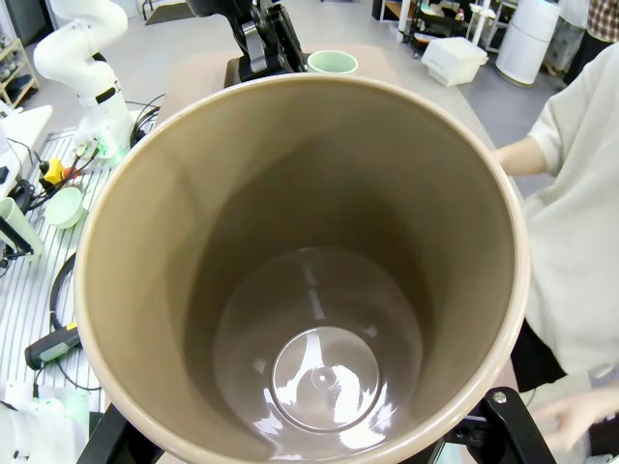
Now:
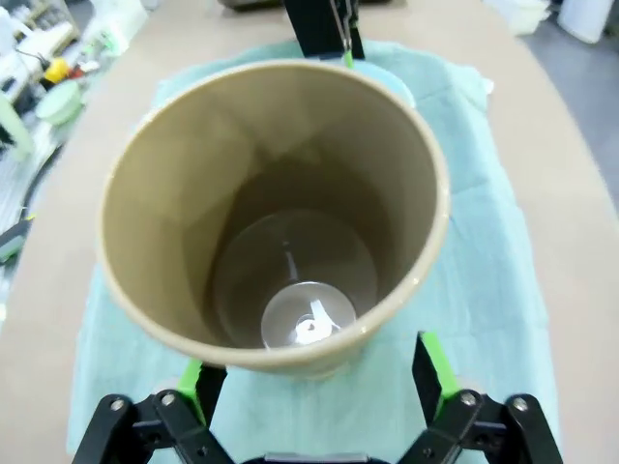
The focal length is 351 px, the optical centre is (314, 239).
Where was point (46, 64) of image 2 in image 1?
[45, 165]
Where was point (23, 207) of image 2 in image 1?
[51, 311]
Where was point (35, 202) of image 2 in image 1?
[63, 306]
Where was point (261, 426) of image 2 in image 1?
out of view
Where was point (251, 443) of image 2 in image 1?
out of view
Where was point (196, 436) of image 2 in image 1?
on the gripper
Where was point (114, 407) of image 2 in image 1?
on the gripper
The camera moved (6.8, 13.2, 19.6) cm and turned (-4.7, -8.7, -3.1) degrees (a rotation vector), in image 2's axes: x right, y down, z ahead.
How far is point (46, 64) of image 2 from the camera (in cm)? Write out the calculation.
In image 1: (45, 165)
Lens distortion: too large to triangulate
Depth ≈ 59.9 cm
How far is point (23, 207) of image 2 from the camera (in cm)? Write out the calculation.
In image 1: (51, 311)
Lens distortion: too large to triangulate
Depth ≈ 49.6 cm
